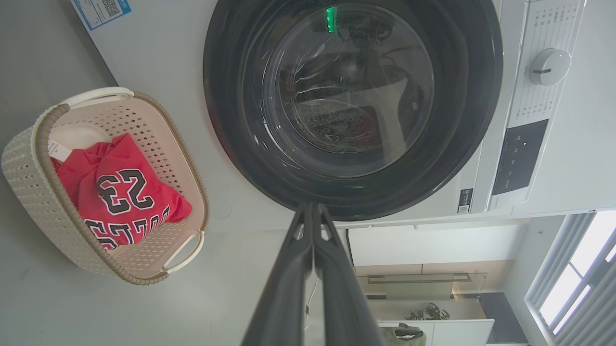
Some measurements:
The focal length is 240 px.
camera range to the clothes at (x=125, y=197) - 36.5 cm
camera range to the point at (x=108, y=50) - 38.1 cm
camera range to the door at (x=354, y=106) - 45.7 cm
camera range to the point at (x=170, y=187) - 45.3 cm
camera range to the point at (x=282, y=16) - 35.9 cm
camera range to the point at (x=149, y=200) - 40.0 cm
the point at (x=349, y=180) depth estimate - 47.7 cm
